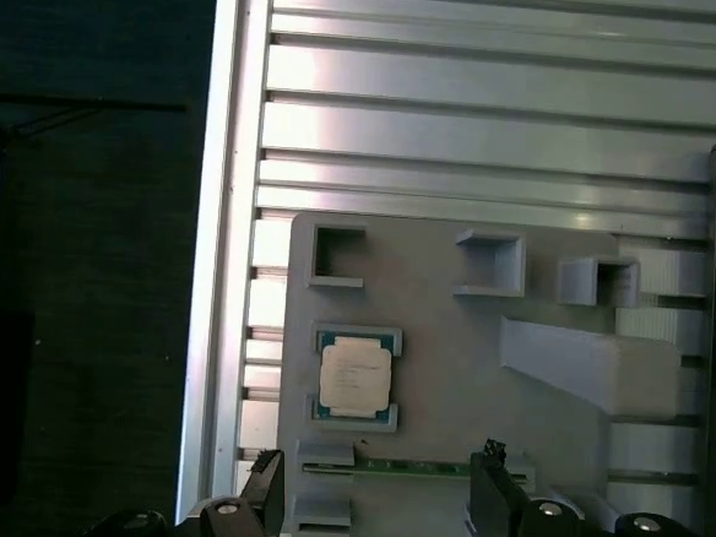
In the real scene, point (605,421) and point (666,478) are separated by 0.060 meters, point to point.
Seen from the camera, point (44,69) lies at a depth of 1.160 meters.
By my estimate, point (383,260) is 0.319 meters from the camera.
In camera coordinates, point (698,432) has a depth of 0.324 meters.
From the lens, point (43,423) is about 1.113 meters away.
Seen from the camera, point (390,415) lies at a depth of 0.302 meters.
In this image, the depth of point (605,421) is roughly 0.322 meters.
Relative to the camera, point (666,478) sits at a depth of 0.326 meters.
